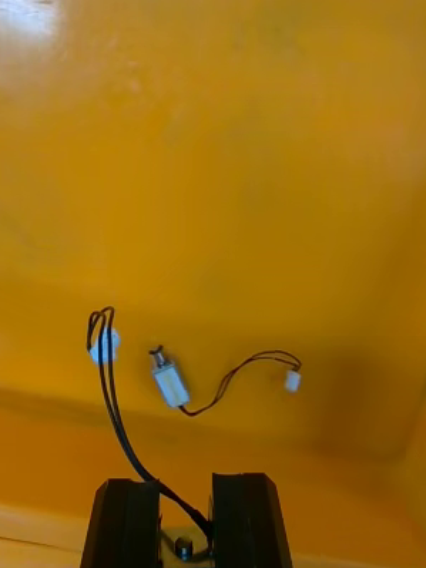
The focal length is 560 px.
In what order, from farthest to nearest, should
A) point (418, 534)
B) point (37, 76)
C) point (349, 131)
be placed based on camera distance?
point (418, 534) > point (349, 131) > point (37, 76)

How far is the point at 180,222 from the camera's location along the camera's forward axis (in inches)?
9.55

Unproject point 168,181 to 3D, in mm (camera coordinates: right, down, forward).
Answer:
(-19, -44, 236)

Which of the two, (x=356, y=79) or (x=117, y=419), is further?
(x=117, y=419)

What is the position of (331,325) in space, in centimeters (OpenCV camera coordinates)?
(5.5, 1.9, 26.8)

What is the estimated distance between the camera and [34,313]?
24.9cm

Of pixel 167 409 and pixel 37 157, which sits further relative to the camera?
pixel 167 409

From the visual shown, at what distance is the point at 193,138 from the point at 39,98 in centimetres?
6.5

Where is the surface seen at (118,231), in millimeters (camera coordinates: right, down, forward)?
(-41, -23, 241)

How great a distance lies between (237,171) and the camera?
9.35 inches

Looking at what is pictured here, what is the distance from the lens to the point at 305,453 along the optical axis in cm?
28.9

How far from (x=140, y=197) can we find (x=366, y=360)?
13.5 cm

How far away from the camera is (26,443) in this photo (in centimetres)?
23.7

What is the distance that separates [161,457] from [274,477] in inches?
2.09

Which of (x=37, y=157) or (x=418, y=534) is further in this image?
(x=418, y=534)

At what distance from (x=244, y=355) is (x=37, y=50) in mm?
161

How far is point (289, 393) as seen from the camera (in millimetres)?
278

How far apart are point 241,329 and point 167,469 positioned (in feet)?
0.226

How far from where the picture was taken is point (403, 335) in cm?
27.5

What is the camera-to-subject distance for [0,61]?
0.692ft

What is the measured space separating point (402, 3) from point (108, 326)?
186mm

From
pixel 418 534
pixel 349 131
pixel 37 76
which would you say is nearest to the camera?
pixel 37 76

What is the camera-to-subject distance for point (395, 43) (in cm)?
22.6
